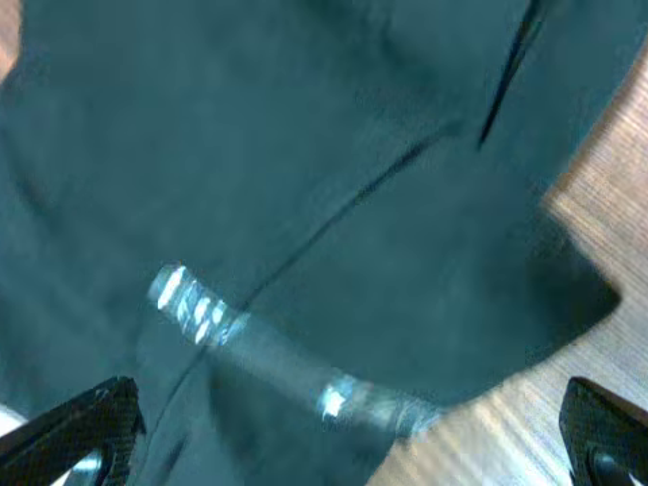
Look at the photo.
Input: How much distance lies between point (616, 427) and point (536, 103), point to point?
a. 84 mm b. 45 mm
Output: a
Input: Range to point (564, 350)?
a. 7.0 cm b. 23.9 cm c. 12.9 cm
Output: c
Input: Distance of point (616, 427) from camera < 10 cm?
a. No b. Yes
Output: b
